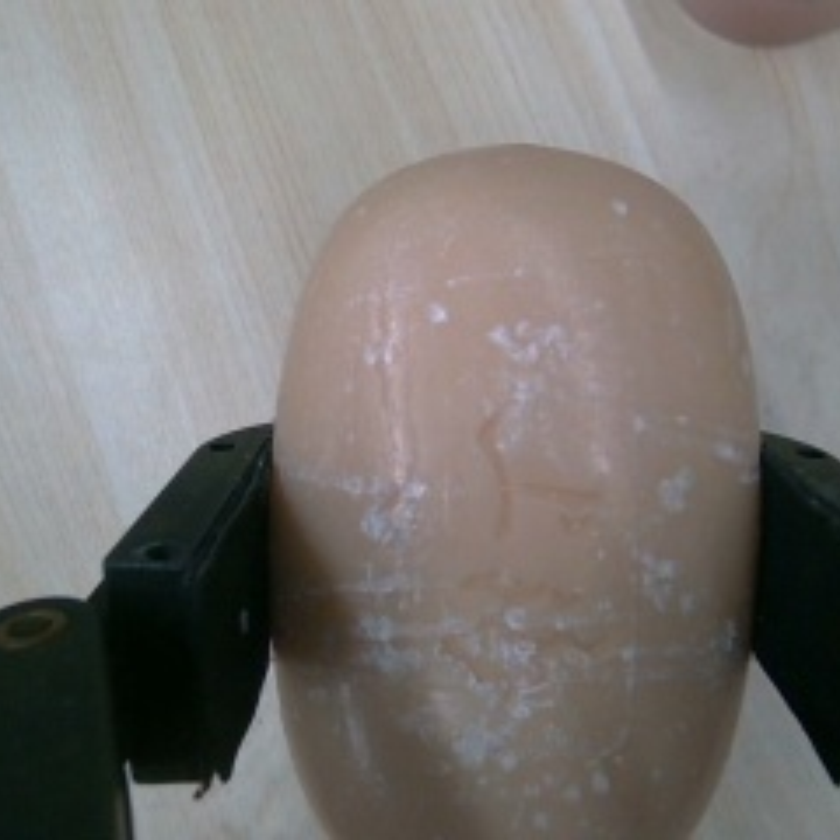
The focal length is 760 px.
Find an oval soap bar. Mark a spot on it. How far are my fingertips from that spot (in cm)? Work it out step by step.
Where the fingertips would meet: pixel (489, 463), depth: about 11.2 cm
Oval soap bar: pixel (516, 498), depth: about 7.2 cm
Ahead = object depth - fingertip depth = 7.2 - 11.2 = -4.0 cm
Right of the fingertips: about -0.1 cm
Down from the fingertips: about 0.1 cm
Straight-line distance = sqrt(ahead^2 + right^2 + down^2) = sqrt((-4.0)^2 + (-0.1)^2 + 0.1^2) = 4.0 cm
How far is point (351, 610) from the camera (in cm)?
7.5
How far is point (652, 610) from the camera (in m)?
0.073
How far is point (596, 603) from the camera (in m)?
0.071
